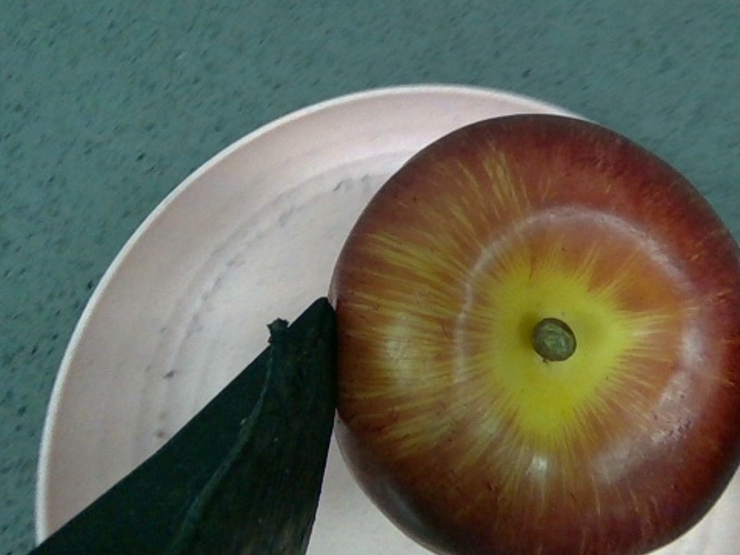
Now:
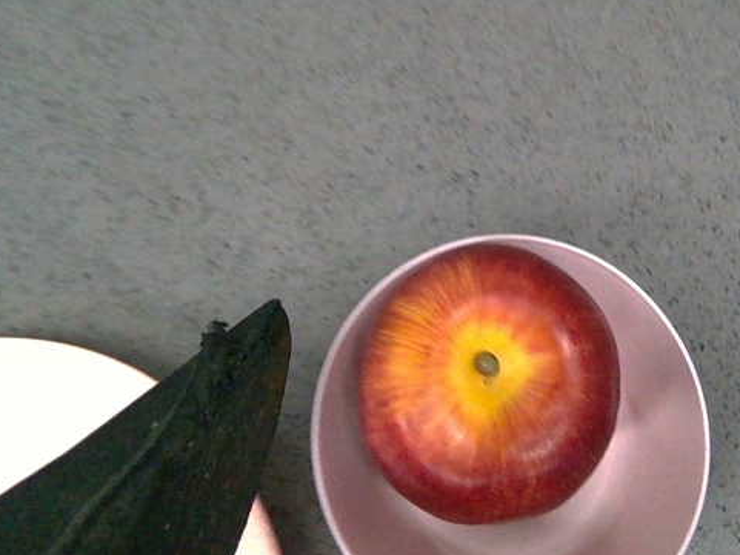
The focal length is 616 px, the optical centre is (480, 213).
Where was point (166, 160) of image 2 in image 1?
[638, 6]
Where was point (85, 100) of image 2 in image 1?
out of view
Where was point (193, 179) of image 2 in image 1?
[661, 31]
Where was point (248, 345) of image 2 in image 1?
on the gripper
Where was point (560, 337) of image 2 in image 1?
moved
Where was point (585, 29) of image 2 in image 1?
out of view
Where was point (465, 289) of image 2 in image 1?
moved
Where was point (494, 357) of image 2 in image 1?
moved
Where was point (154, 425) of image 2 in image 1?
on the gripper
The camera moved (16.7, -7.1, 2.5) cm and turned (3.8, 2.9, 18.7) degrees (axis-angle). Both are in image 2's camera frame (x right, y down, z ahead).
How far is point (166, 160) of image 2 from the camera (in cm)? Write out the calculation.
In image 1: (638, 6)
Lens distortion: small
Without the rotation = (638, 6) rotated by (-3.8, -2.9, -18.7) degrees = (537, 18)
Shift in x = 537 - 166 = 371 px
Pixels from centre = 537 - 480 = 57 px
Depth = (focal length * move right - pixels from centre * move ahead) / shift = (616 * 16.7 - 57 * 2.5) / 371 = (10287.2 - 142.5) / 371 = 10144.7 / 371 = 27.3 cm
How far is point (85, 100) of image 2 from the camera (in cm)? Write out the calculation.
In image 1: out of view, so can't triangulate
Depth by eye: about 28.5 cm
